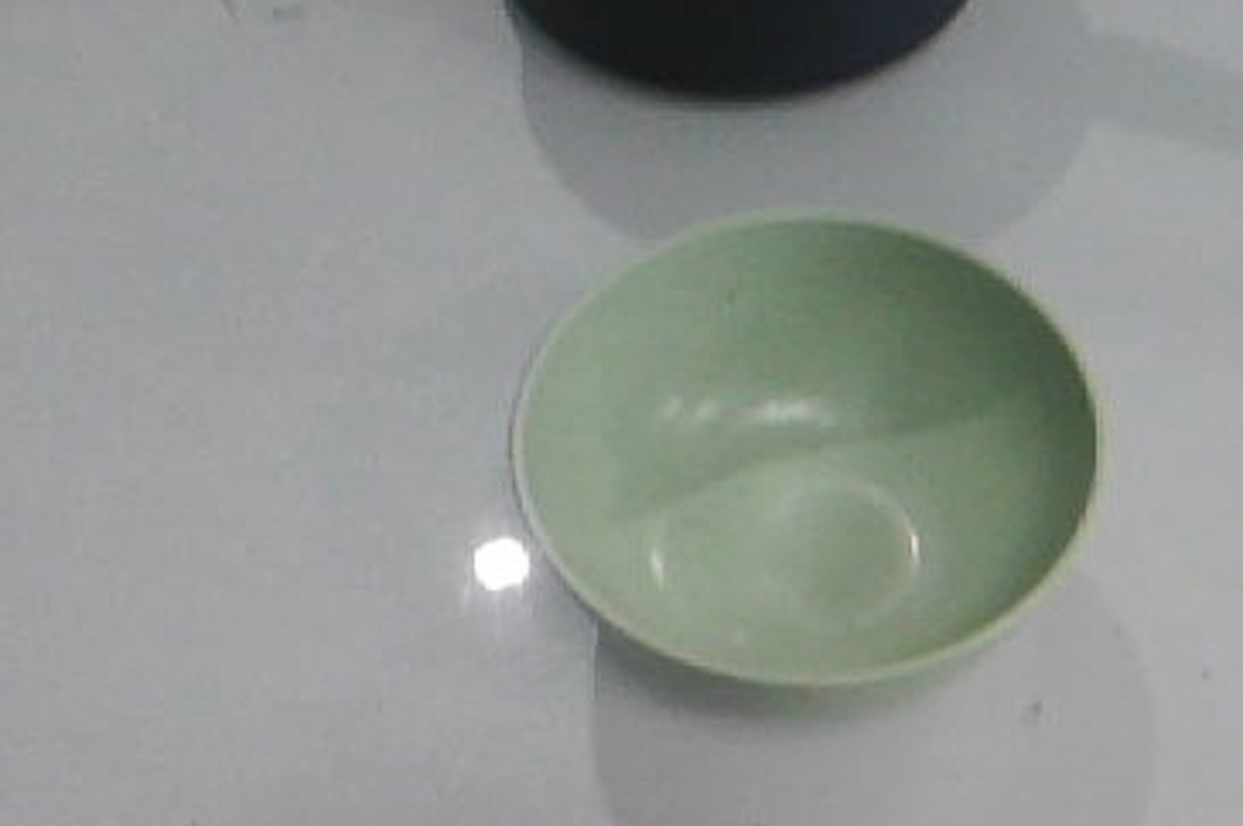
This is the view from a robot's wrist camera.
(1) what depth is the green bowl at (807,442) at
Solution: Approx. 0.453 m
(2) will need to grip the green bowl at (807,442), how wide is it
Solution: Approx. 0.133 m
